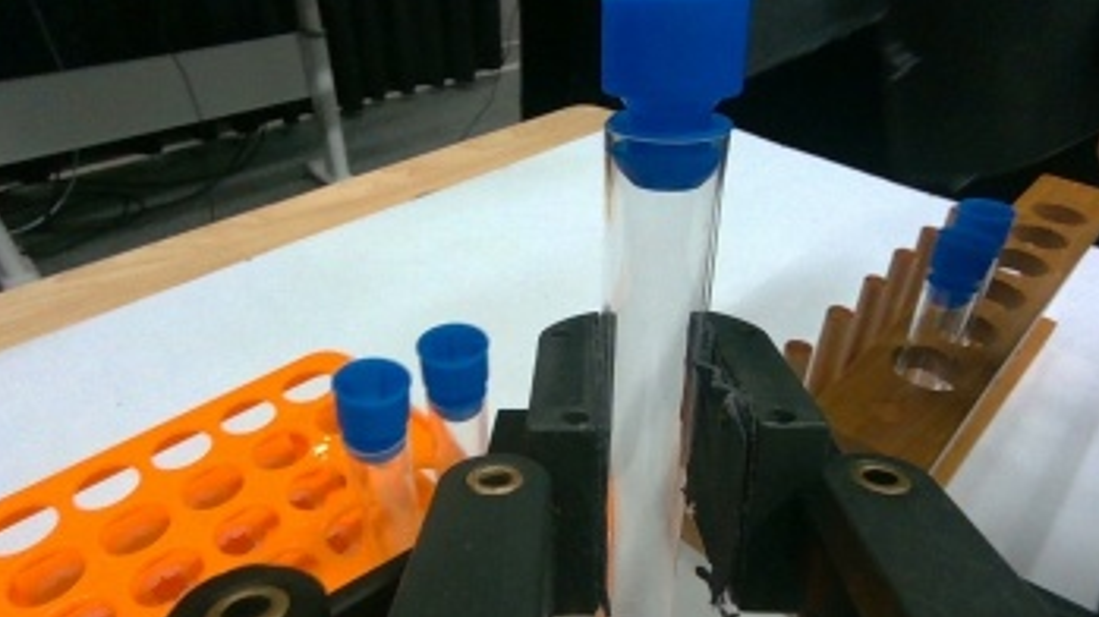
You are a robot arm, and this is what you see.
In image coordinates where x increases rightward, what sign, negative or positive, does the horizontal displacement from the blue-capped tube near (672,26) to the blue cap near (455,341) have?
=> negative
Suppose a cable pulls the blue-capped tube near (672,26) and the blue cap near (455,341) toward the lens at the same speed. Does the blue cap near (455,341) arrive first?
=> no
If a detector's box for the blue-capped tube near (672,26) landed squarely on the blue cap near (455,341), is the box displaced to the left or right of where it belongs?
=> left
